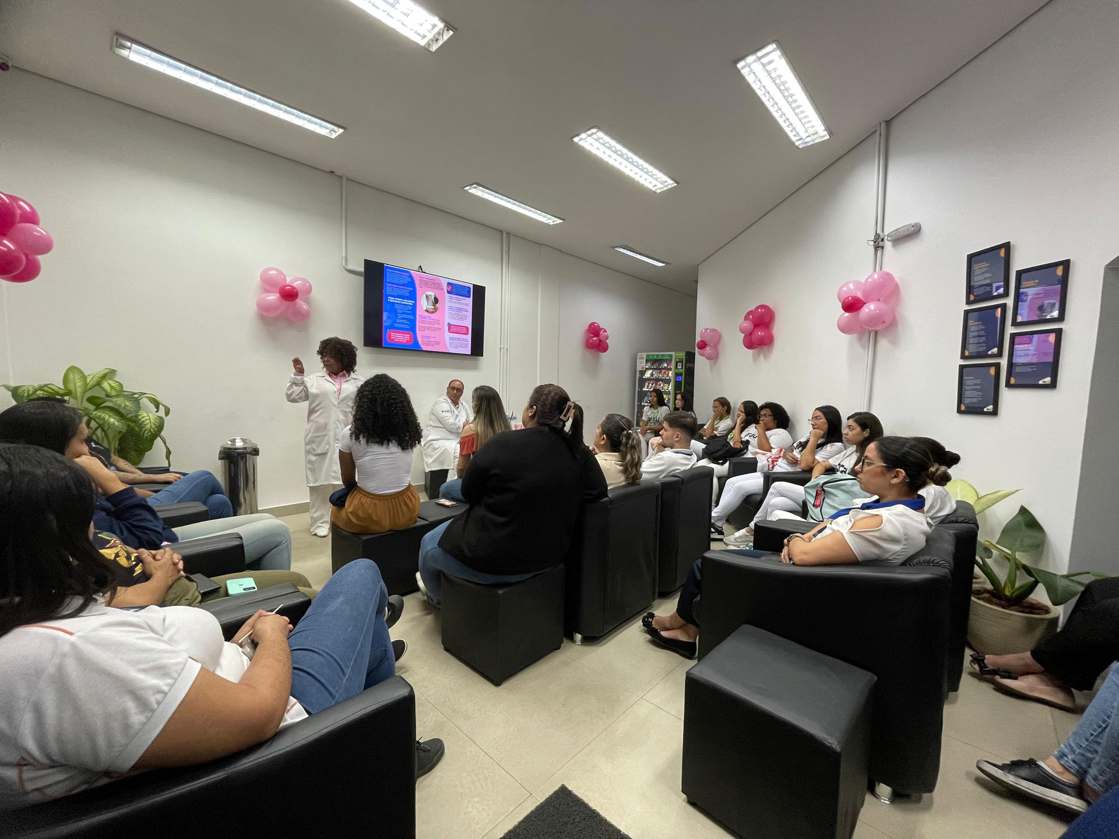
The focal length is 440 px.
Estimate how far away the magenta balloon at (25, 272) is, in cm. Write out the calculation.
Endpoints: (8, 281), (37, 256)
Real span ≈ 21.6 cm
Apparent span = sqrt((37 - 8)^2 + (281 - 256)^2) = 38 px
Depth = focal length * real span / apparent span = 440 * 21.6 / 38 = 250.1 cm
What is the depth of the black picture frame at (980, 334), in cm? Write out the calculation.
Endpoints: (983, 306), (983, 357)
Real span ≈ 29.6 cm
Apparent span = 357 - 306 = 51 px
Depth = focal length * real span / apparent span = 440 * 29.6 / 51 = 255.4 cm
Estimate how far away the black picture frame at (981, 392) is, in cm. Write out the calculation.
Endpoints: (978, 363), (978, 414)
Real span ≈ 30.1 cm
Apparent span = 414 - 363 = 51 px
Depth = focal length * real span / apparent span = 440 * 30.1 / 51 = 259.7 cm
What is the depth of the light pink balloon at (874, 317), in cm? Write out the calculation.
Endpoints: (858, 316), (895, 316)
Real span ≈ 28.3 cm
Apparent span = 895 - 858 = 37 px
Depth = focal length * real span / apparent span = 440 * 28.3 / 37 = 336.5 cm
